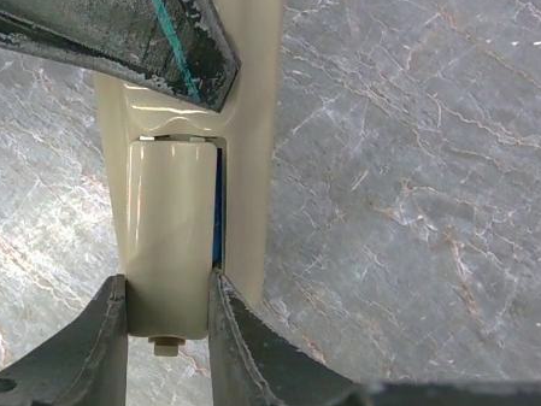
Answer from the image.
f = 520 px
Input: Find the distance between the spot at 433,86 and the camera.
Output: 29.1 cm
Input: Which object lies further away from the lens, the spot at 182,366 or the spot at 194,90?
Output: the spot at 182,366
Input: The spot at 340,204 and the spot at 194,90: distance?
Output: 16.9 cm
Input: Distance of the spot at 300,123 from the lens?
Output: 28.4 cm
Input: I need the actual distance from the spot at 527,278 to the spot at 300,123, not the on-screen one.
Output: 13.6 cm
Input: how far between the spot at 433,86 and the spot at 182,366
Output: 19.5 cm
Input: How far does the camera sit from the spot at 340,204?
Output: 28.0 cm
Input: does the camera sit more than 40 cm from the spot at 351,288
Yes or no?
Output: no
